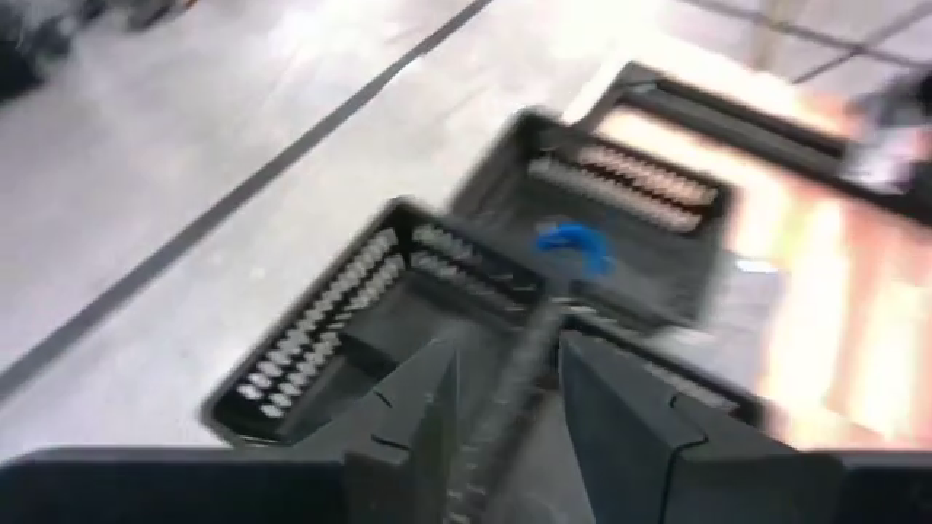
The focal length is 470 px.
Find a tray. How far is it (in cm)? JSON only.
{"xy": [555, 176], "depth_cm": 36.1}
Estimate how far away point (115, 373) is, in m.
1.153
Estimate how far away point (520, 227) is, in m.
0.340
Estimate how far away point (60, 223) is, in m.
1.457
